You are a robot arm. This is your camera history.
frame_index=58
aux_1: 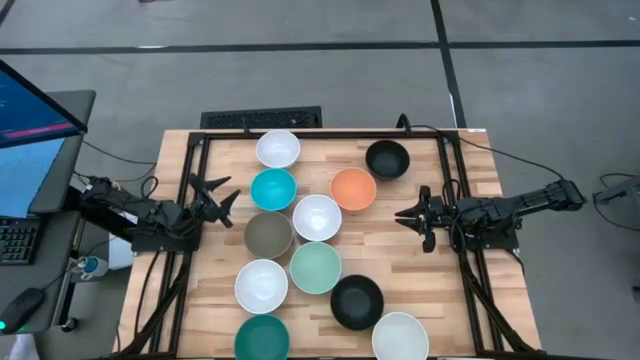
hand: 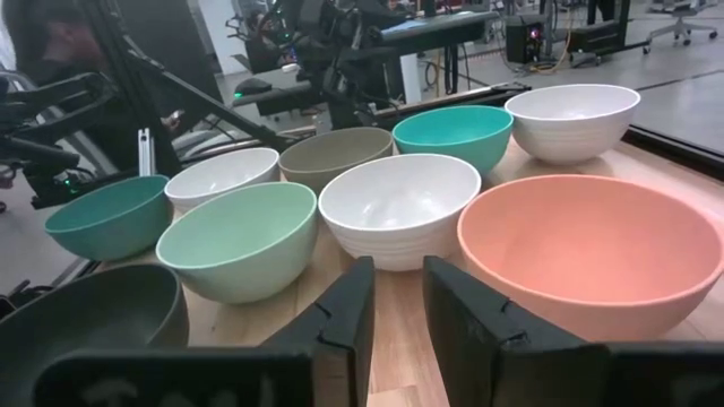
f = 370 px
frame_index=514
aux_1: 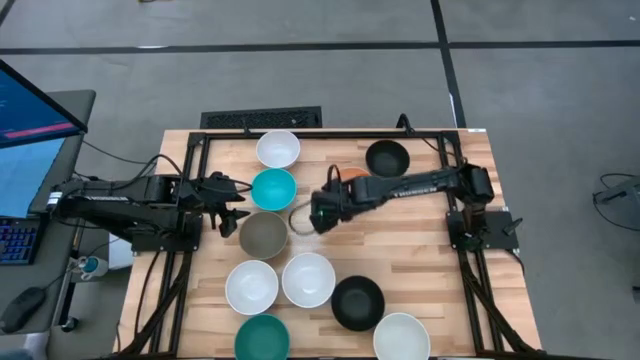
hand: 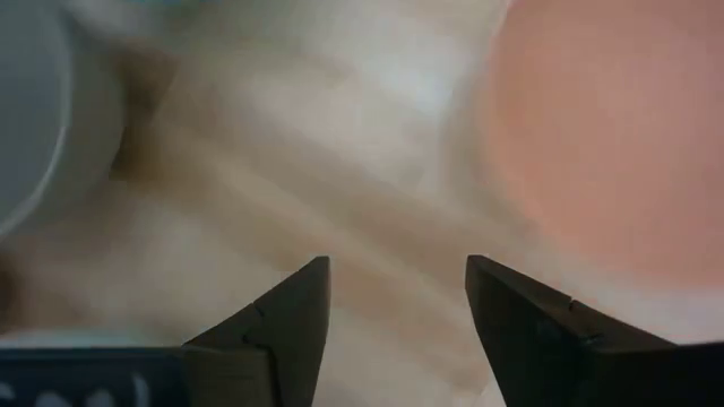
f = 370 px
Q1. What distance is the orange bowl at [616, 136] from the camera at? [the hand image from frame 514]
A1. 20.6cm

